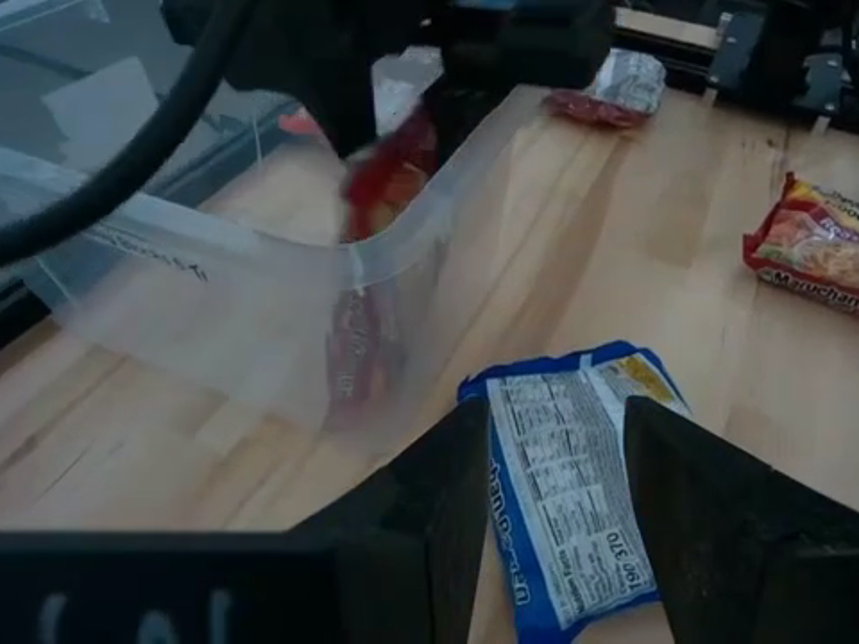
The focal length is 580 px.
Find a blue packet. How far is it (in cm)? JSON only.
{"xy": [575, 562], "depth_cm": 24.3}
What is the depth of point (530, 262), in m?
0.399
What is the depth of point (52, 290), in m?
0.293
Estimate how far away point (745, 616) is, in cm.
6.4
